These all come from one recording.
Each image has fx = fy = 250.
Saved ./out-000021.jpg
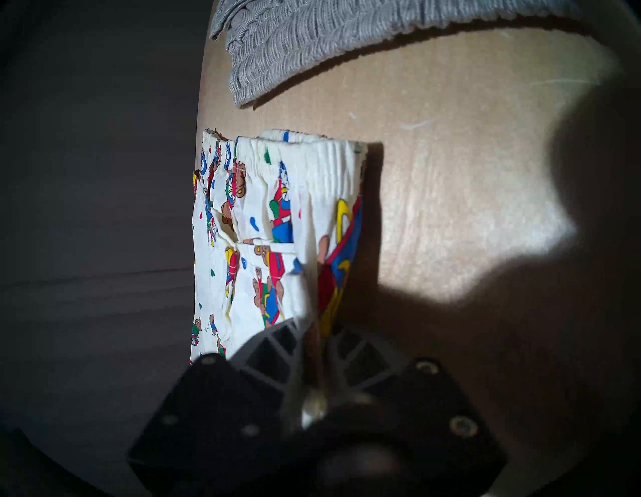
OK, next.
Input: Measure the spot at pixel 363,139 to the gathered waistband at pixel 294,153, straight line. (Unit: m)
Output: 0.028
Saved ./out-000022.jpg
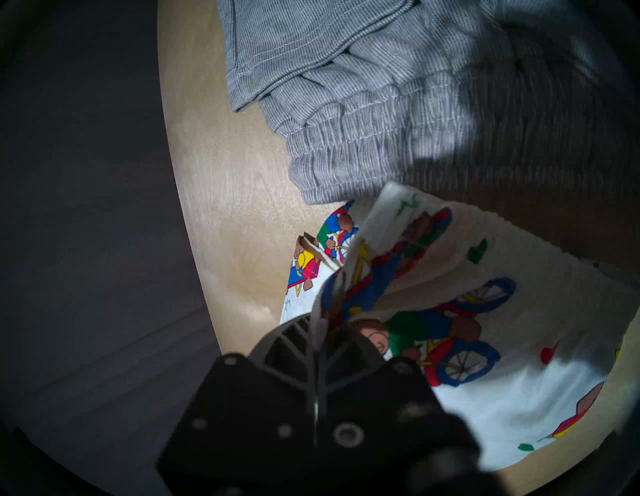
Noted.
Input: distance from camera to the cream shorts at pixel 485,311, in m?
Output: 0.106
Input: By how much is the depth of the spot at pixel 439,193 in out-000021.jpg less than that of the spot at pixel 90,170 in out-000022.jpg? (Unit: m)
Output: 0.470
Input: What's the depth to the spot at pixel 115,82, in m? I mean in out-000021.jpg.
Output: 0.555
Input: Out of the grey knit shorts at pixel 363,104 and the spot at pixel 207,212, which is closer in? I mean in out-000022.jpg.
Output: grey knit shorts at pixel 363,104
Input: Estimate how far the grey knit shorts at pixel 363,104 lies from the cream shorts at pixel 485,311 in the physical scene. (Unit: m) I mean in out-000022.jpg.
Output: 0.111
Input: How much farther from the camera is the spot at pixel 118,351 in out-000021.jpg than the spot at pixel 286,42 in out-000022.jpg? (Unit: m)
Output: 0.725
